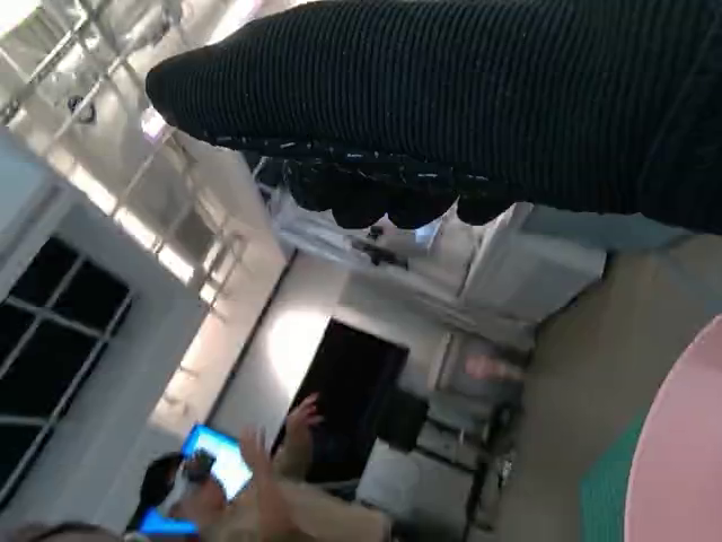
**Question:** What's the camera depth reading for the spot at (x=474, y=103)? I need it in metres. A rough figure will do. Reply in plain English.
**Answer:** The estimated depth of the spot at (x=474, y=103) from the camera is 0.07 m.

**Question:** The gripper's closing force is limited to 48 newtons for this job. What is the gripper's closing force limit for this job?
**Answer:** 48 newtons

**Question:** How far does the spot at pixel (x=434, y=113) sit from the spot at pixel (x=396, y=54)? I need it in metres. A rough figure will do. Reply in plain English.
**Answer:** The 3D distance between the spot at pixel (x=396, y=54) and the spot at pixel (x=434, y=113) comes to 0.01 m.

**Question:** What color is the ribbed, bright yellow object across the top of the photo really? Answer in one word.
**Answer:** Black

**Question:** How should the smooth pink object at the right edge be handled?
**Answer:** Grip it gently by its rim.

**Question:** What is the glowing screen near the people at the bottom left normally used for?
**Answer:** It is normally used to display images or information.

